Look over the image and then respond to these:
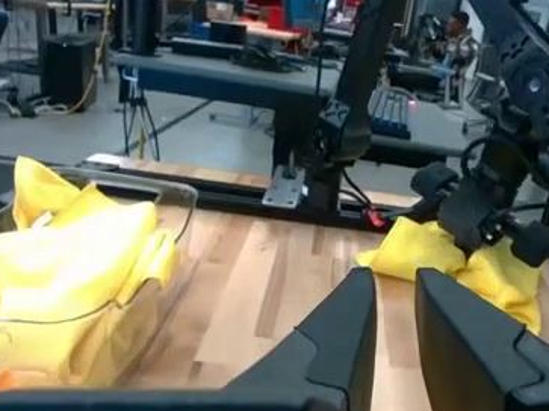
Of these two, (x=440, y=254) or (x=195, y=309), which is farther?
(x=440, y=254)

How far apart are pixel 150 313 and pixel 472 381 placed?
0.40 meters

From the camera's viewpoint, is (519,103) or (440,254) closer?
(519,103)

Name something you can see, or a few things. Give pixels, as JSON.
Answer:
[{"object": "loose yellow towel", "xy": [459, 253]}]

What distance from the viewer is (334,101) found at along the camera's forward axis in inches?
26.54

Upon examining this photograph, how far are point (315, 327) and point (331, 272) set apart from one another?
0.54m

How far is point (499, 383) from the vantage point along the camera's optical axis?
57mm

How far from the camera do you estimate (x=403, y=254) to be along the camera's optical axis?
1.968 ft

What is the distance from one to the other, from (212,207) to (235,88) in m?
0.37

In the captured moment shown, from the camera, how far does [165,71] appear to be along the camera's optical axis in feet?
3.49

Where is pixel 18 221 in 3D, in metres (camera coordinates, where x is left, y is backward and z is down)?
(0.239, -0.507, 0.015)

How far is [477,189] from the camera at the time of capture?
20.66 inches

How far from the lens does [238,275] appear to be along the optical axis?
22.92 inches

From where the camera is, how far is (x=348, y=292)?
9.0 centimetres

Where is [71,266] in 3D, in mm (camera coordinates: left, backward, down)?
(152, -402, 47)

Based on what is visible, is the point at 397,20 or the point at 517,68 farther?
the point at 397,20

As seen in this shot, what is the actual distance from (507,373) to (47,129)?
4.32 meters

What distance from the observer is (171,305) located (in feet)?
1.71
